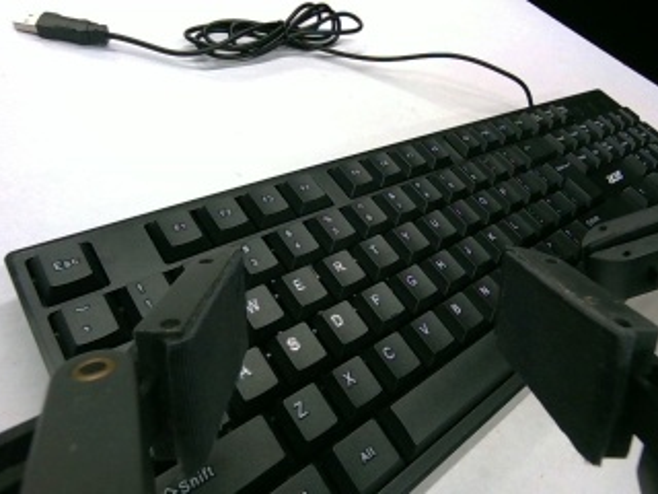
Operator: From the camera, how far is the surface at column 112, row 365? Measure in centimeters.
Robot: 6.5 cm
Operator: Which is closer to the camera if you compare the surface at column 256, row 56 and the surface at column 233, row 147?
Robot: the surface at column 233, row 147
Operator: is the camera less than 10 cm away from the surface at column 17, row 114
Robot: no
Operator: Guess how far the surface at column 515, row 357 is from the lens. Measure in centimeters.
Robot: 9.5 cm
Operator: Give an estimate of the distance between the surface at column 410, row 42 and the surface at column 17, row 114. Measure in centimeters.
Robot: 29.2 cm
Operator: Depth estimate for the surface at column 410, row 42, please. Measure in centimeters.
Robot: 37.2 cm
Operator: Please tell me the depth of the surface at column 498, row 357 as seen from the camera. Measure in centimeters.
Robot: 16.7 cm
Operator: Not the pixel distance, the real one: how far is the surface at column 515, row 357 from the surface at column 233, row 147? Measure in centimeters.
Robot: 17.4 cm
